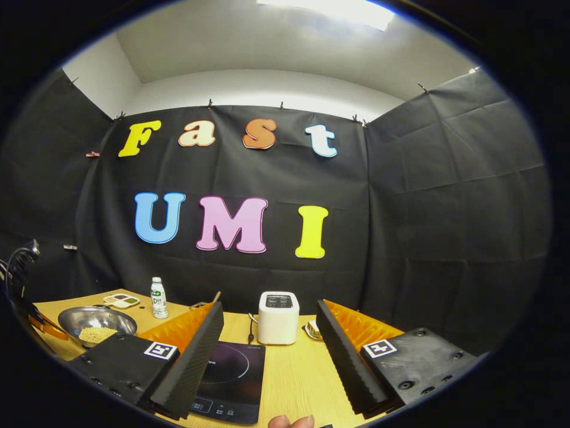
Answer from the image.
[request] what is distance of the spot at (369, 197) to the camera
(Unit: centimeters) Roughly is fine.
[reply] Approximately 111 cm.
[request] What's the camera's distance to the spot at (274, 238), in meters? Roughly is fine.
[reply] The spot at (274, 238) sits about 0.98 m away.
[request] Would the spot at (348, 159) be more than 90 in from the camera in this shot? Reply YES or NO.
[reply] NO
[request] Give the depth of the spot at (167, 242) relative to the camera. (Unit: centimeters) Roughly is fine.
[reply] It's about 87 cm away.
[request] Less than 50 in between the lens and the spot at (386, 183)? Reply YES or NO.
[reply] YES
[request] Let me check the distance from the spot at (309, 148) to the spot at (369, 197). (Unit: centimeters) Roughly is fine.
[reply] My estimate is 50 cm.
